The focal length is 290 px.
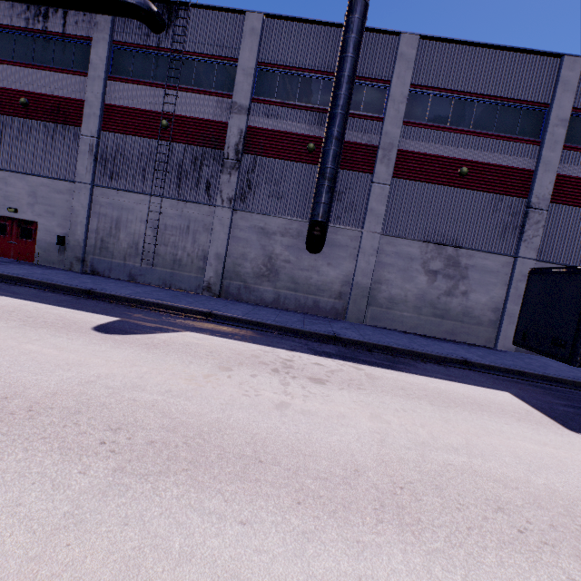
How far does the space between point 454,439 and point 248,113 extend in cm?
1656

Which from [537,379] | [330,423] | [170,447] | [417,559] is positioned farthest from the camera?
[537,379]

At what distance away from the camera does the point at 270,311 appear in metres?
14.3

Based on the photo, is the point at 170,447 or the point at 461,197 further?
the point at 461,197

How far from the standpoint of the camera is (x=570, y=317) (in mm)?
8516

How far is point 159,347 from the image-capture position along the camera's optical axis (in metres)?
7.27

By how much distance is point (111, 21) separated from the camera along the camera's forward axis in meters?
15.4

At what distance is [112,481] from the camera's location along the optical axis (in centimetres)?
301

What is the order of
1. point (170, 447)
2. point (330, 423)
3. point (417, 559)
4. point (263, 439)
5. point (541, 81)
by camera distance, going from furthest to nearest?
1. point (541, 81)
2. point (330, 423)
3. point (263, 439)
4. point (170, 447)
5. point (417, 559)

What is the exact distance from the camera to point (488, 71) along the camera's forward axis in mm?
14703

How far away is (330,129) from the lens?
1353 cm

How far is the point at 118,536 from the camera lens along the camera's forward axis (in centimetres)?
246

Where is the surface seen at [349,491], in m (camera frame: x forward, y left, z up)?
(3.47, -0.71, -2.40)

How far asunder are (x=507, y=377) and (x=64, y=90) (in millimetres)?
25360

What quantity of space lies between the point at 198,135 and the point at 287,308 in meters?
10.5

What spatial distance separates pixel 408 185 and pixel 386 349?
9130 mm

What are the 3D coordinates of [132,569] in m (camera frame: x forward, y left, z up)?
(2.24, 1.22, -2.15)

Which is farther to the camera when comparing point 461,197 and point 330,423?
point 461,197

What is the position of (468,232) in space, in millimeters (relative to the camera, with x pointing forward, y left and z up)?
(15234, -9355, 3023)

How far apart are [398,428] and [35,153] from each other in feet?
72.5

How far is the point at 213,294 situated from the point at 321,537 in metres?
14.1

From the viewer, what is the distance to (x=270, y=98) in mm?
15516

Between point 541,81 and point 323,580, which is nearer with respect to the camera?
point 323,580
